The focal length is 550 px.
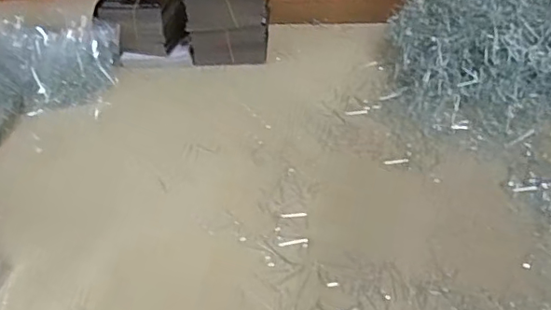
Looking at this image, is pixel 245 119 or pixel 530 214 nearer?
pixel 530 214

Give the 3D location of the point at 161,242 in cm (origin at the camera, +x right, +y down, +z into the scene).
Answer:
(-10.5, 8.0, 50.0)

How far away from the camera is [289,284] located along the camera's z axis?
18.30 inches

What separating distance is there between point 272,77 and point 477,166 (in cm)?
27.1

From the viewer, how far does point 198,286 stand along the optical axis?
18.35 inches

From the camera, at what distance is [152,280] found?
18.48 inches

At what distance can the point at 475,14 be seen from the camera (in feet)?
1.97

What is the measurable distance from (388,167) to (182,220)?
0.702 feet

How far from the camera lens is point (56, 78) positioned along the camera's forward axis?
0.67 metres

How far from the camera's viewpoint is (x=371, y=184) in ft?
1.81

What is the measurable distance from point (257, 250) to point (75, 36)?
415 mm

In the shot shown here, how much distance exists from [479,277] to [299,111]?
27.3 cm

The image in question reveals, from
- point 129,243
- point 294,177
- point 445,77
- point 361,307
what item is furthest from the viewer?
point 445,77

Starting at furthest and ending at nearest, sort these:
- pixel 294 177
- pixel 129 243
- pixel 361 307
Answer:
pixel 294 177 > pixel 129 243 > pixel 361 307

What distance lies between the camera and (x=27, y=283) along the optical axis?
0.46 m

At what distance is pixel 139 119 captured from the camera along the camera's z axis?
66.5 centimetres

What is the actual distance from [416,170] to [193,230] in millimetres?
230

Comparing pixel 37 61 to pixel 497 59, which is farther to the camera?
pixel 37 61

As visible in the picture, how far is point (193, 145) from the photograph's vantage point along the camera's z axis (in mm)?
611

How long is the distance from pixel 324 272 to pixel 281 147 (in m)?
0.17

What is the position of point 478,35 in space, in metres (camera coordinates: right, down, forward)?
(0.216, -0.129, 0.605)

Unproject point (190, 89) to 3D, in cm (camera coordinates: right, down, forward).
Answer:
(-11.1, -8.5, 70.0)

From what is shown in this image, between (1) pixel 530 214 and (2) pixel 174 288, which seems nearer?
(2) pixel 174 288
